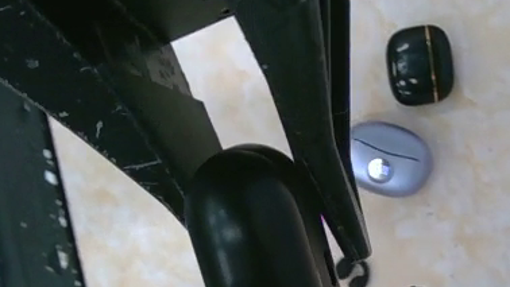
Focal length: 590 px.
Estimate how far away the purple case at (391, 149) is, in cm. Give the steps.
Real size ≈ 4.8 cm
Opposite edges: (391, 124), (391, 196)
Apparent size = 196 - 124 = 72 px
Distance = focal length × real size / apparent size = 590 × 4.8 / 72 = 39.3 cm
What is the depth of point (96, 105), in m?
0.119
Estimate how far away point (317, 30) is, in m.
0.116
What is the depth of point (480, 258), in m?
0.410
